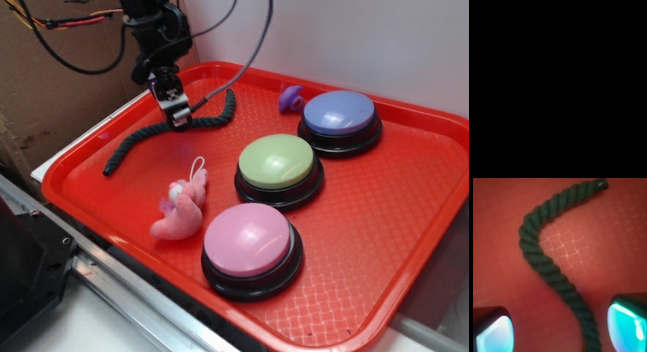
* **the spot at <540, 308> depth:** 9.5 cm
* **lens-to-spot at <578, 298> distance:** 9.2 cm
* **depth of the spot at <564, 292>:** 9.2 cm
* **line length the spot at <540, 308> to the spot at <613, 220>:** 8.7 cm
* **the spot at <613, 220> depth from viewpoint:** 10.1 cm
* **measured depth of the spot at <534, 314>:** 9.5 cm
